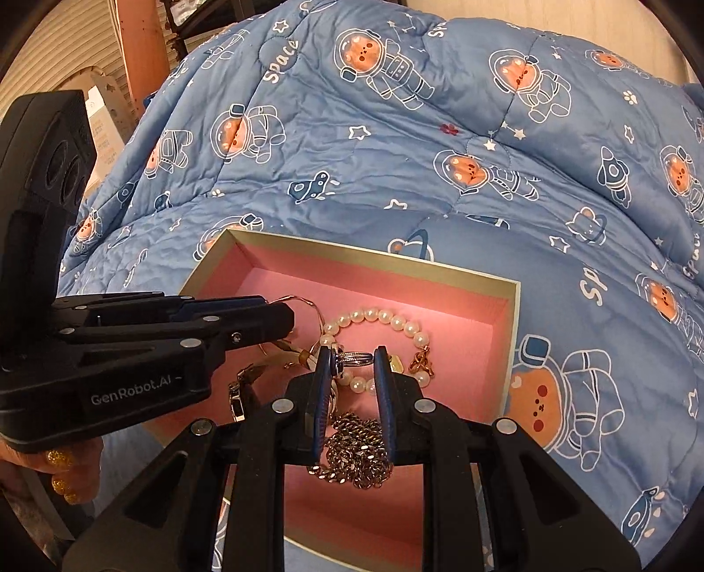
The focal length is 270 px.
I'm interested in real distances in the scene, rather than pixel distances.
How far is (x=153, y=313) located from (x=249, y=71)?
0.319 m

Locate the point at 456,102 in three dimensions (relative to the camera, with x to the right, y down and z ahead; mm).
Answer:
(120, -208, 242)

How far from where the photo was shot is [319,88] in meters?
0.277

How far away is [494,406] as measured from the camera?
9.9cm

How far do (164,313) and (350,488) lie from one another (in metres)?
0.137

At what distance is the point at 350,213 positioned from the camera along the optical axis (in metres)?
0.247

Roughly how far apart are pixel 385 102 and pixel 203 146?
24.7 cm

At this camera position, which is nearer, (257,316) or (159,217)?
(257,316)

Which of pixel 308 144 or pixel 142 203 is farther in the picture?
pixel 142 203

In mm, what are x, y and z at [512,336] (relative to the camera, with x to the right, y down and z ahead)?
(73, 24, 105)

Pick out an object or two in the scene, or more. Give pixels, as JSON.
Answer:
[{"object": "silver ring", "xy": [357, 359]}, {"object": "orange post", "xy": [141, 49]}, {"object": "heaped gold chain", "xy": [357, 449]}, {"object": "pearl bracelet", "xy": [379, 315]}]

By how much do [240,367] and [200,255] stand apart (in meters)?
0.137

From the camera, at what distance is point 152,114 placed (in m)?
0.290

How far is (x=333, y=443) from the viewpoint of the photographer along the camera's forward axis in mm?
131

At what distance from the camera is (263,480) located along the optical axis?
4.9 centimetres

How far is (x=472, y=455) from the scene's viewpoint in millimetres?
62

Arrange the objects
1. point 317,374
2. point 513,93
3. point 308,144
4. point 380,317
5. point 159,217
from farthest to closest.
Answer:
point 159,217 > point 308,144 > point 513,93 > point 380,317 > point 317,374

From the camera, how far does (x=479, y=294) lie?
13.7cm
